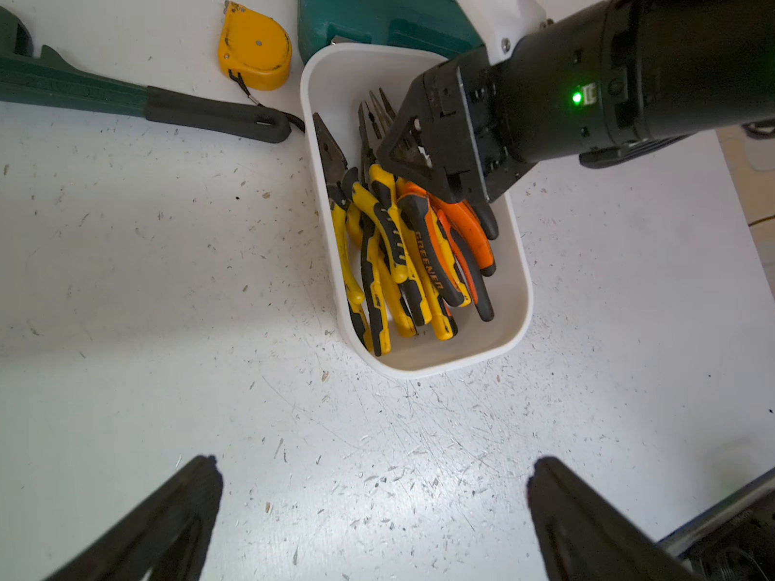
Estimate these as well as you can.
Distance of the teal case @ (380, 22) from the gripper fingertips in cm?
Close to 32.6 centimeters.
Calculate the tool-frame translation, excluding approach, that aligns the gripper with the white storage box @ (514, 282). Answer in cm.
The gripper should go 11.7 centimeters to the right and 3.2 centimeters down.
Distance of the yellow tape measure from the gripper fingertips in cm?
Close to 31.9 centimeters.
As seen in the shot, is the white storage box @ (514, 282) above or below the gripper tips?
The white storage box @ (514, 282) appears above the gripper tips in the shot.
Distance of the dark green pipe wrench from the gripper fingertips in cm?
Close to 31.7 centimeters.
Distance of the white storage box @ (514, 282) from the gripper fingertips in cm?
Close to 22.2 centimeters.
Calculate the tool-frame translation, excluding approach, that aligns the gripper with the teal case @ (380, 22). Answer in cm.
The alignment correction needed for the teal case @ (380, 22) in the tool frame is 0.3 centimeters to the right and 15.4 centimeters up.
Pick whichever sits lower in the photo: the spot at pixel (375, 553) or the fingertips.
The spot at pixel (375, 553) is lower in the photo.
